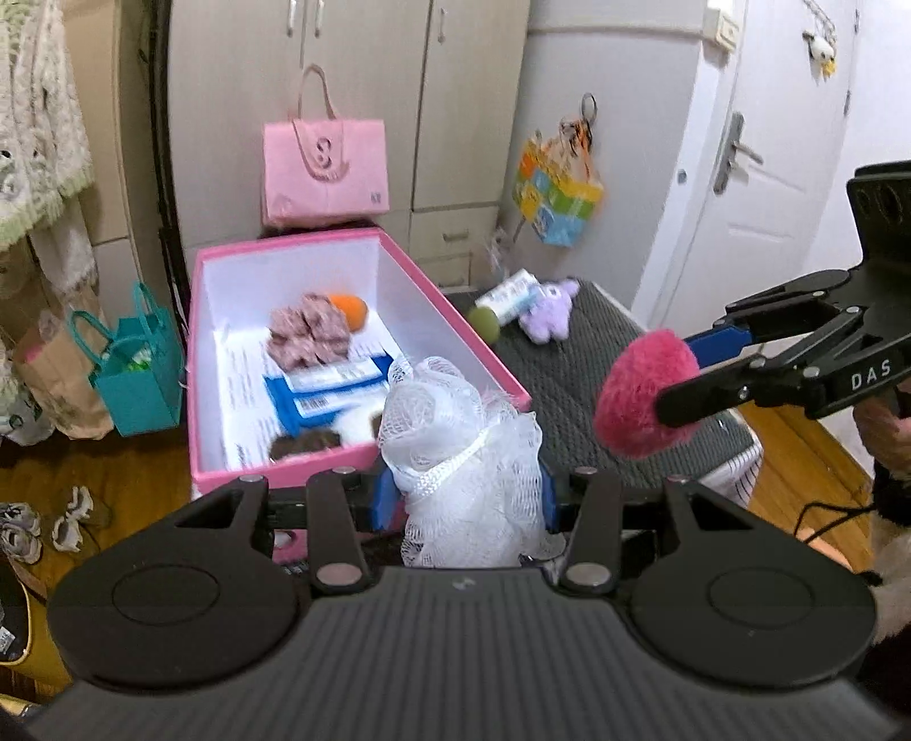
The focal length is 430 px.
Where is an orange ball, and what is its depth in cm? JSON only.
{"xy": [358, 312], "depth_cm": 46.8}
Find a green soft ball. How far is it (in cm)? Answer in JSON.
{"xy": [485, 320], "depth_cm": 47.6}
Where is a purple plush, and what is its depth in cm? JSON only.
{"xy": [545, 322], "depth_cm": 50.3}
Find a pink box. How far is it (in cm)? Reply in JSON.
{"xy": [238, 281], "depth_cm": 40.4}
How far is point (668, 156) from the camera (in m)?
0.827
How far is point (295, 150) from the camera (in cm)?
91.1
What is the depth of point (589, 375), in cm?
47.7
